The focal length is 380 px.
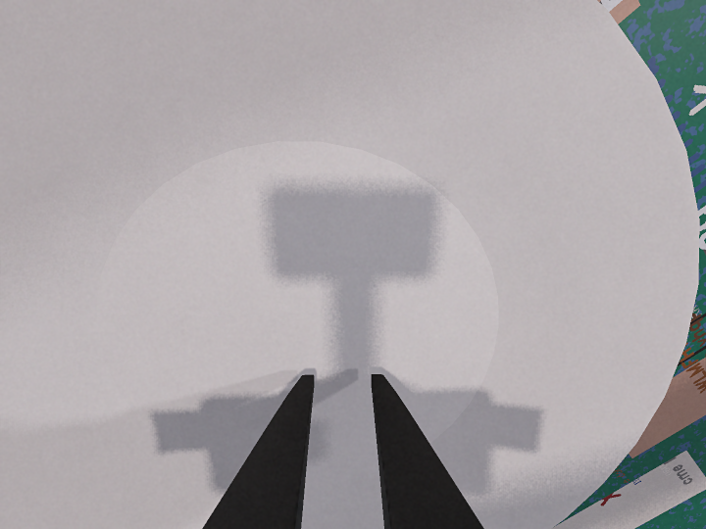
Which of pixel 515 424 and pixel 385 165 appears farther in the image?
pixel 515 424

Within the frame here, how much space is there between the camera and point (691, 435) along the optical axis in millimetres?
160

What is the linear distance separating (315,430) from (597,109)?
0.426 feet

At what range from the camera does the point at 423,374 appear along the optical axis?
5.24 inches

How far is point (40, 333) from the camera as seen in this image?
11.2 centimetres

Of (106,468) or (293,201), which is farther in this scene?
(106,468)

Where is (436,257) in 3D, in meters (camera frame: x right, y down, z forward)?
(0.026, -0.002, 0.117)

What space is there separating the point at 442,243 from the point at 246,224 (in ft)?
0.190

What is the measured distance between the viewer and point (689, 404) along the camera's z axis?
153mm

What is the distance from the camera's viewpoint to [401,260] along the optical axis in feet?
0.381

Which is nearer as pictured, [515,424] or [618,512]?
[515,424]

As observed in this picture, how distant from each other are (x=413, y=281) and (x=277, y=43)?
2.90 inches

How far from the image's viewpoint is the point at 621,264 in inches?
4.24

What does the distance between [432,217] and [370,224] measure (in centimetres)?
1.9

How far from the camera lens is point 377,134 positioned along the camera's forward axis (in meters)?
0.100

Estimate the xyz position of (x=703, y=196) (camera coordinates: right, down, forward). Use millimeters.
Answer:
(110, -21, 120)

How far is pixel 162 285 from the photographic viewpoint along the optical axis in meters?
0.114
